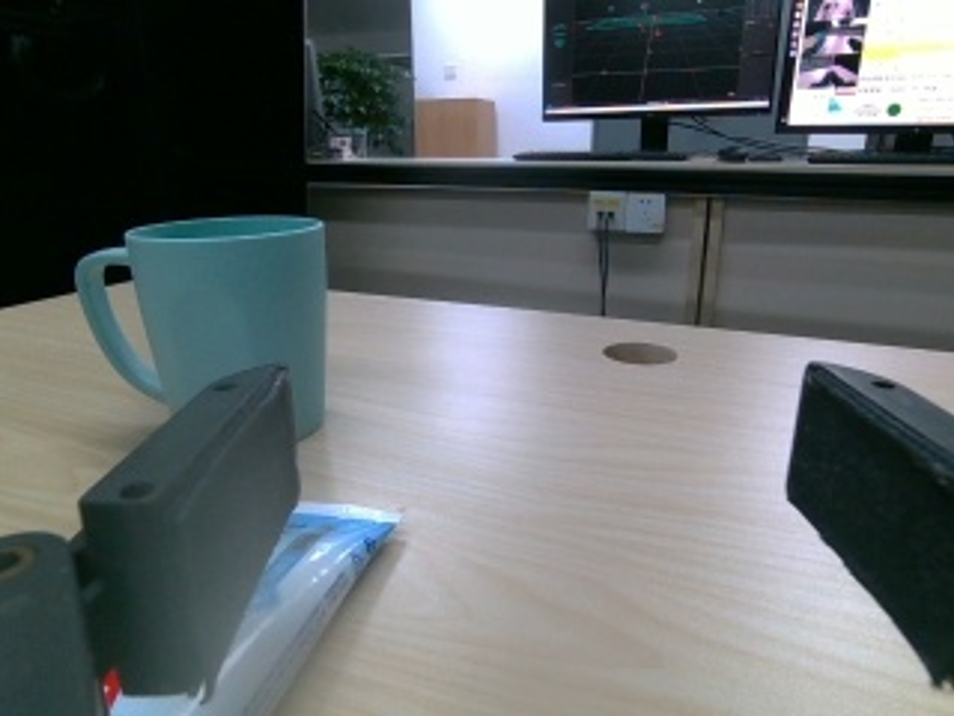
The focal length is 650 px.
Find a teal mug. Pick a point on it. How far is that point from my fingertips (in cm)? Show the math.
Where the fingertips would meet: at (539, 395), depth ≈ 11.2 cm
Teal mug: at (228, 272), depth ≈ 26.5 cm
Ahead = object depth - fingertip depth = 26.5 - 11.2 = 15.3 cm
Right of the fingertips ≈ -11.5 cm
Down from the fingertips ≈ -4.1 cm
Total distance = sqrt(ahead^2 + right^2 + down^2) = sqrt(15.3^2 + (-11.5)^2 + (-4.1)^2) = 19.6 cm
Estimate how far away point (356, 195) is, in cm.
169.7
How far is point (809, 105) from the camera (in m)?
1.519
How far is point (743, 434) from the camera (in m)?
0.318
